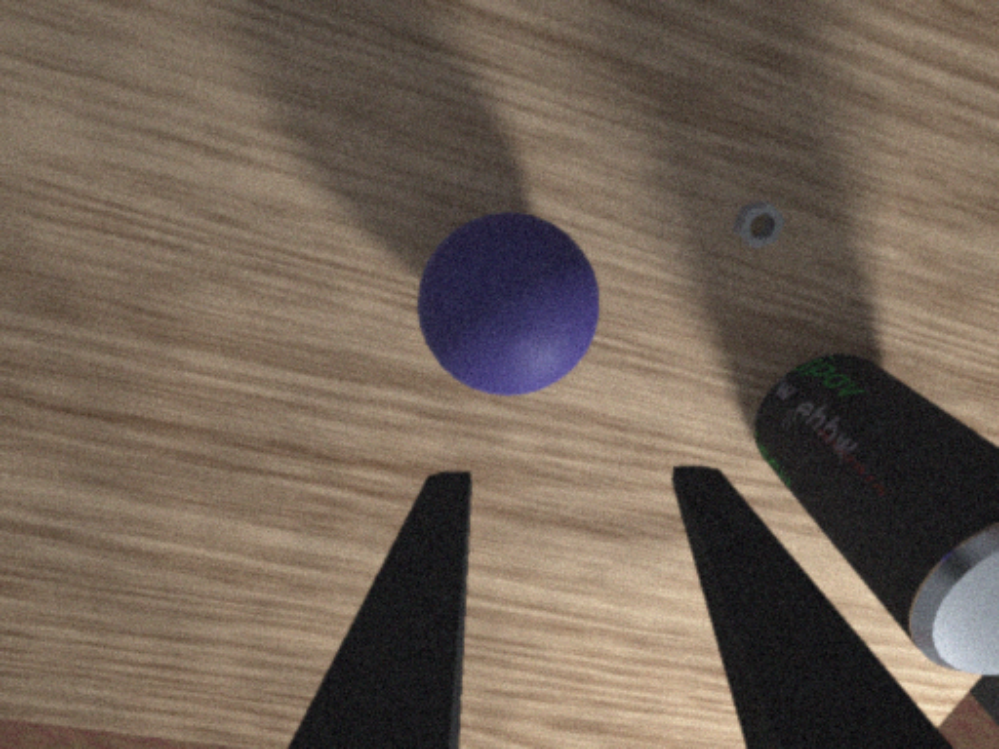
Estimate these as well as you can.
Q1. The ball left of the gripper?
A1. yes

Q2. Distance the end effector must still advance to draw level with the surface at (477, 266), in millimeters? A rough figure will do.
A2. 98 millimeters

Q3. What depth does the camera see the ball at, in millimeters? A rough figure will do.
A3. 198 millimeters

